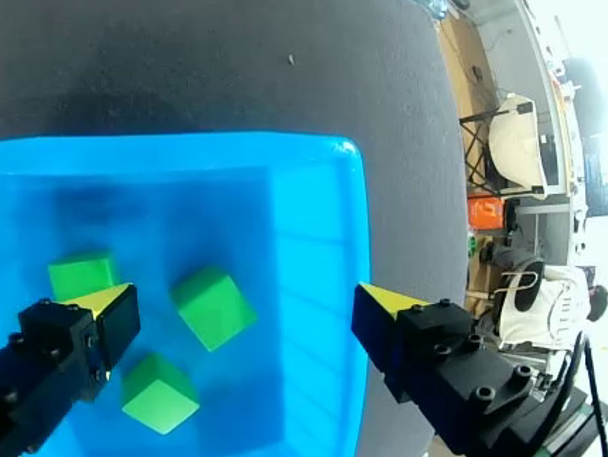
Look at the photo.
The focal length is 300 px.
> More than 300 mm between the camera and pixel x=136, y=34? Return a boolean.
false
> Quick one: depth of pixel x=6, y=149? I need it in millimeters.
Approximately 53 mm.
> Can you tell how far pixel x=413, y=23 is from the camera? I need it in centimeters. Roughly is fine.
26 cm or so.
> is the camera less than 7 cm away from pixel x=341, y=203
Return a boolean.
false
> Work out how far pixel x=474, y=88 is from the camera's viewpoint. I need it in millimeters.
Somewhere near 1842 mm.
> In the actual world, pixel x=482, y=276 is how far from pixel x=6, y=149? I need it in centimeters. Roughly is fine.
It comes to 242 cm.
